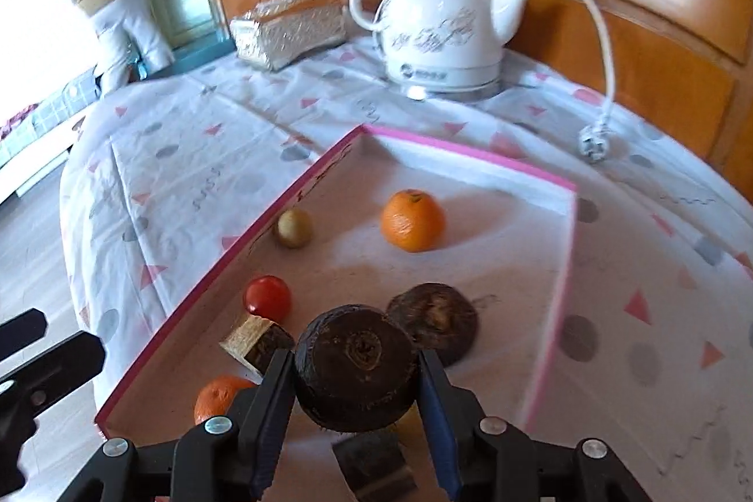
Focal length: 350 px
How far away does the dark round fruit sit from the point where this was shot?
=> 10.4 cm
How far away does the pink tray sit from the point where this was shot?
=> 18.3 cm
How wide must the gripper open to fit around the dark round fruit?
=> 3.8 cm
